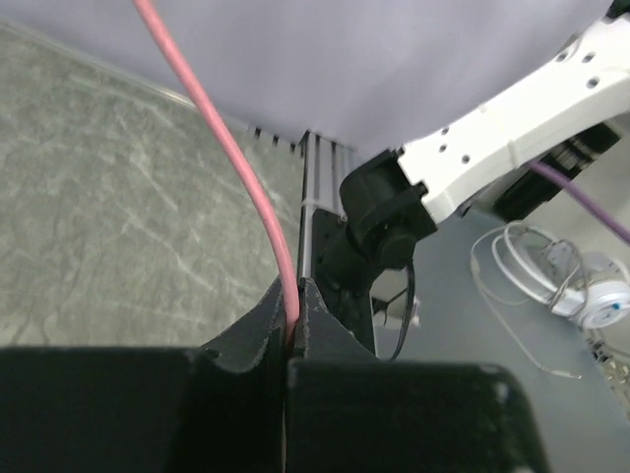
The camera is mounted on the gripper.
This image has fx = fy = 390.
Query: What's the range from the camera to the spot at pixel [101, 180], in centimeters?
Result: ~37.9 cm
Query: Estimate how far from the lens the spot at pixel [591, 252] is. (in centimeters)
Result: ~65.5 cm
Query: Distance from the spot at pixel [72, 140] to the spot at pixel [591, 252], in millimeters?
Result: ~781 mm
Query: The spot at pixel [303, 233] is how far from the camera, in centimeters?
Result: ~46.5 cm
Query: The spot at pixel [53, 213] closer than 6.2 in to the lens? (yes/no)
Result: No
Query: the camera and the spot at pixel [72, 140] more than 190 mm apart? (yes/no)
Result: Yes
